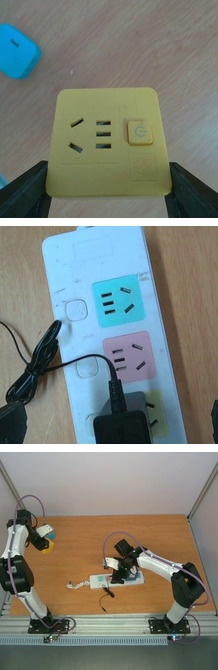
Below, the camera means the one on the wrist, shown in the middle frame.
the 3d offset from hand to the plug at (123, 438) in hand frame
That's 0.003 m right, 0.011 m down and 0.005 m back.

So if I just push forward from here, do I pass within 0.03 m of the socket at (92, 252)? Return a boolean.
false

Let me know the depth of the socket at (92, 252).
Roughly 0.150 m from the viewpoint.

